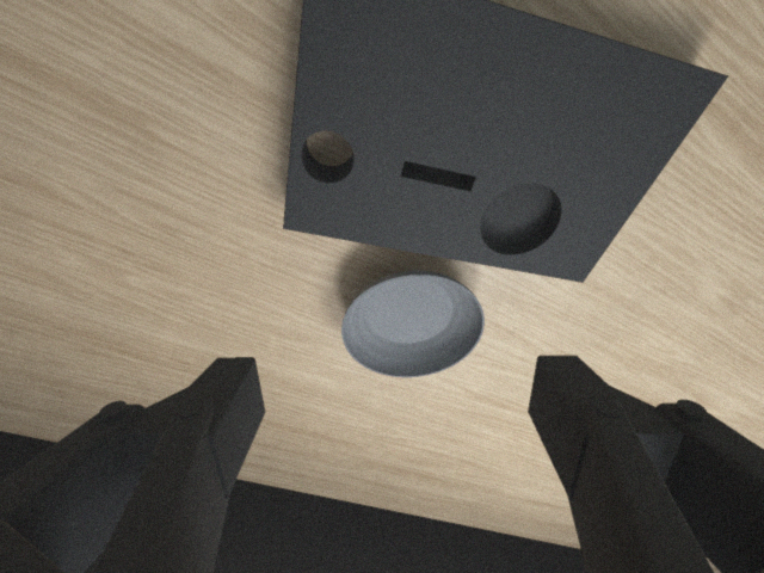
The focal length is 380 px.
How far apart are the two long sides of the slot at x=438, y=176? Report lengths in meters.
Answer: 0.008
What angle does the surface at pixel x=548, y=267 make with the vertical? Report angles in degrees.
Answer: 90
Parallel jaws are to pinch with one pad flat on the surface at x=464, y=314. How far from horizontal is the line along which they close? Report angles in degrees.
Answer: 53
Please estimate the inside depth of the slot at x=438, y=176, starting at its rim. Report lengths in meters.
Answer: 0.011
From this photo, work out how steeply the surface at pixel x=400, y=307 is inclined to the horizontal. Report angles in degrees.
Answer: 0
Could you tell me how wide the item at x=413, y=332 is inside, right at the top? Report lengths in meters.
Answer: 0.090
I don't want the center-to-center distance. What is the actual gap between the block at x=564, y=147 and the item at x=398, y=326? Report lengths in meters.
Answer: 0.012
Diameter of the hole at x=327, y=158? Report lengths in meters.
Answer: 0.024
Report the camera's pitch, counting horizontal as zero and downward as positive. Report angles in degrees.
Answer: 52
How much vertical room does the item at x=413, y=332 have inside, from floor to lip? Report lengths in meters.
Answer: 0.018
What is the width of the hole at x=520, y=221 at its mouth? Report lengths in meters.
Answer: 0.043
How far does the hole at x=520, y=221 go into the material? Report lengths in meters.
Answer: 0.012
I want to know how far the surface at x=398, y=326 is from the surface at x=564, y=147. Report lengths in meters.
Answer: 0.149
